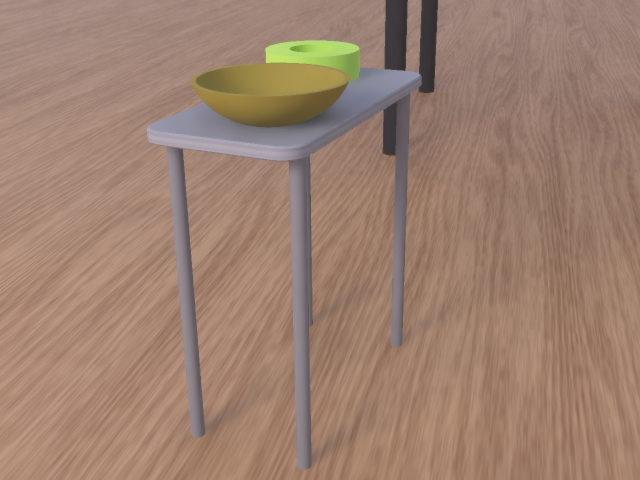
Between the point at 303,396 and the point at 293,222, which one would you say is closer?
the point at 293,222

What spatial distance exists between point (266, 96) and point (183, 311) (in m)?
0.156

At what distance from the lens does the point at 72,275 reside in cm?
77.3

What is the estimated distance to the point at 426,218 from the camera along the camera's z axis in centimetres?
89.8

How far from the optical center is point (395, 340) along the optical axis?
25.37 inches

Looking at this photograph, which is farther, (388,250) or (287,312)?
(388,250)

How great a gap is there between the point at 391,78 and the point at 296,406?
230 mm

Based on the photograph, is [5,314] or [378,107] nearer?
[378,107]

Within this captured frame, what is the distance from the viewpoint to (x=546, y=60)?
1.711 m

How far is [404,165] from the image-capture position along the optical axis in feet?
1.931

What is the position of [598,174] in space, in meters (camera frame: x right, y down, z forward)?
(0.348, -0.082, 1.029)

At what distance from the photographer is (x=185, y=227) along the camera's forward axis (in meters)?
0.484

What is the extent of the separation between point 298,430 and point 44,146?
0.807m

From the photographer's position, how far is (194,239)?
85.0 centimetres

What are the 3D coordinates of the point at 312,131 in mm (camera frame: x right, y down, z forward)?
(-4, -58, 442)

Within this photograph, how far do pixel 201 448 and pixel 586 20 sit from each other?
78.82 inches

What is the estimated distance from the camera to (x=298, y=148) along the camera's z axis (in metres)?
0.418
